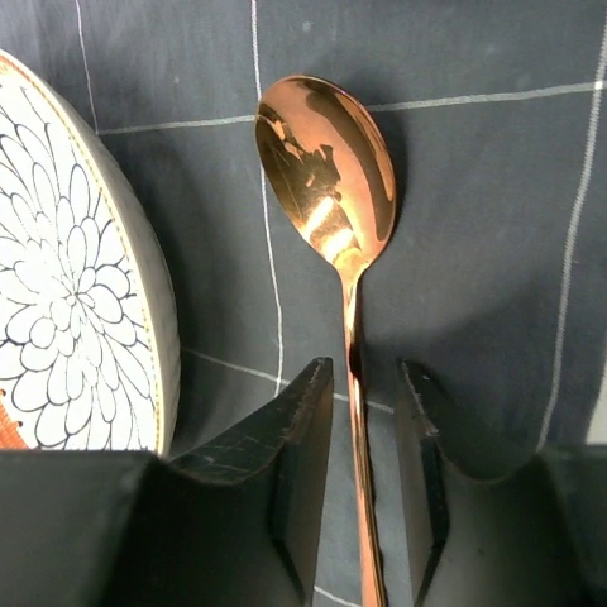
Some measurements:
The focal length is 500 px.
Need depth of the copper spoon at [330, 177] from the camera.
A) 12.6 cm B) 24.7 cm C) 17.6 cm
A) 12.6 cm
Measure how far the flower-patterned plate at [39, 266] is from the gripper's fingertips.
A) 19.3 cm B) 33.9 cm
A) 19.3 cm
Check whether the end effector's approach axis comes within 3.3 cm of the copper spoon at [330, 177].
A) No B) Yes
A) No
